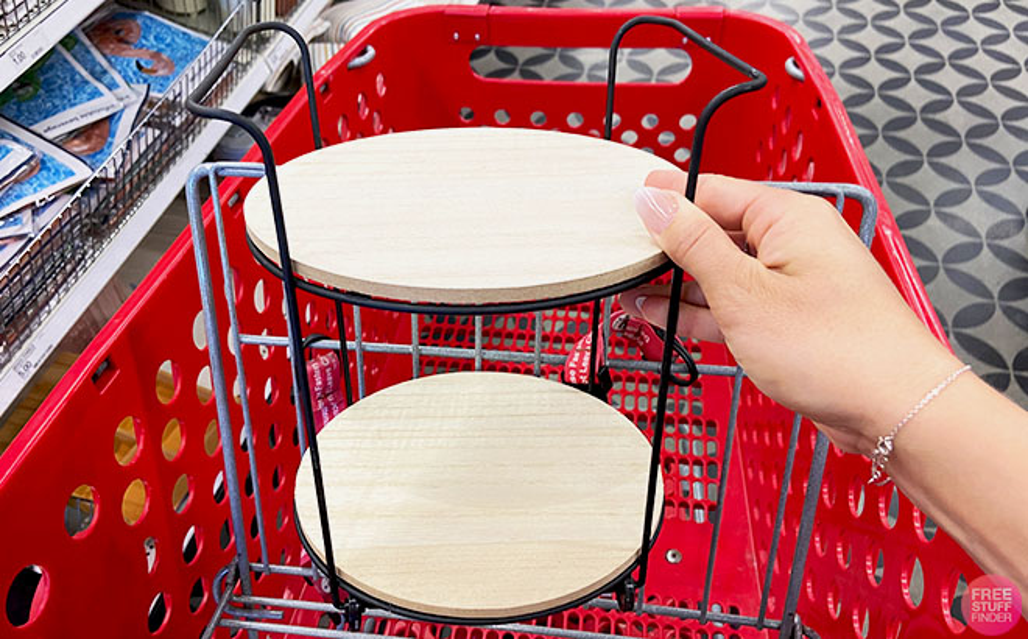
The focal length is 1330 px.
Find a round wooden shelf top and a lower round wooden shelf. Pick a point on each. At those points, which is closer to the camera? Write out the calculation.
Round wooden shelf top: at (463, 215), depth ≈ 81.2 cm
Lower round wooden shelf: at (480, 494), depth ≈ 93.4 cm
Comparison: 81.2 < 93.4
Closer to the camera: round wooden shelf top
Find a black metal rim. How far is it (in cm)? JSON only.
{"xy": [458, 309], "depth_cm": 74.9}
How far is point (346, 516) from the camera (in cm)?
91.7
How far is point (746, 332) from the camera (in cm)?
80.4
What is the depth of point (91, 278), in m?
1.340
